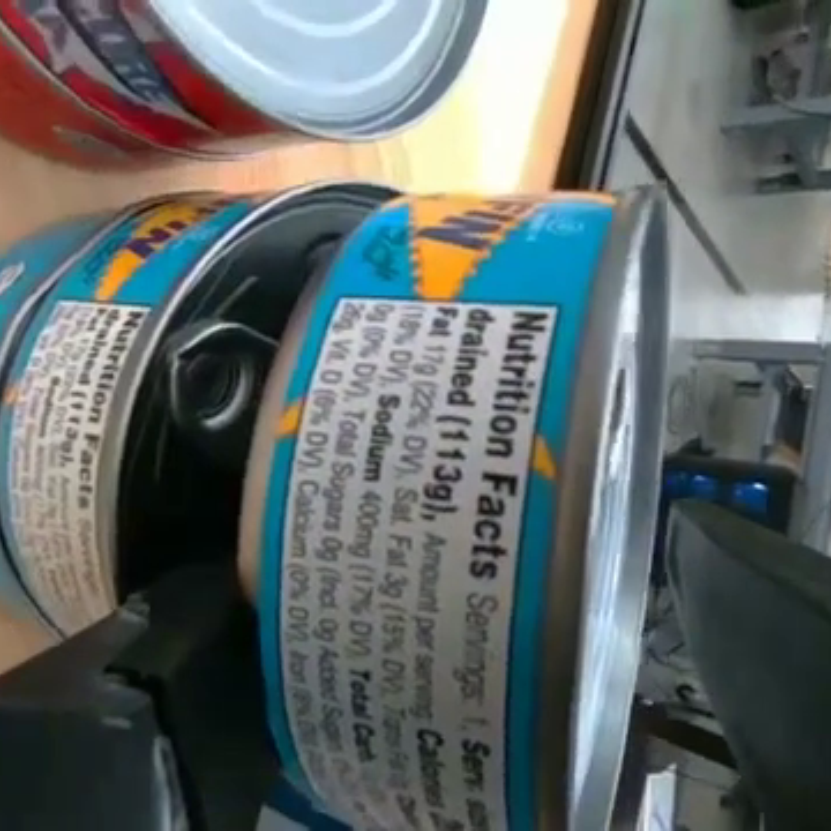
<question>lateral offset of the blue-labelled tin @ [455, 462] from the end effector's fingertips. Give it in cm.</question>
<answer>left by 0.6 cm</answer>
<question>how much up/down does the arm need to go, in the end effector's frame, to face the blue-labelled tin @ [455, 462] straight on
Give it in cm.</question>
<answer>up by 2.7 cm</answer>
